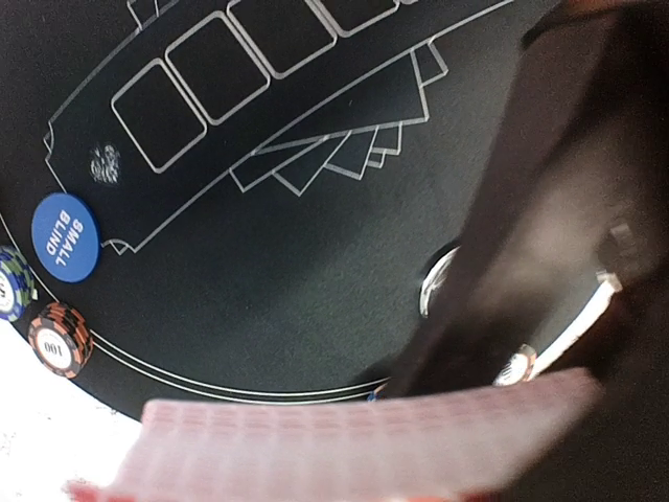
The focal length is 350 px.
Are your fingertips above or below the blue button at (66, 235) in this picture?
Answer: Below
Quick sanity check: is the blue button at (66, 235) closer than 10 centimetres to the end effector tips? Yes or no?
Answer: No
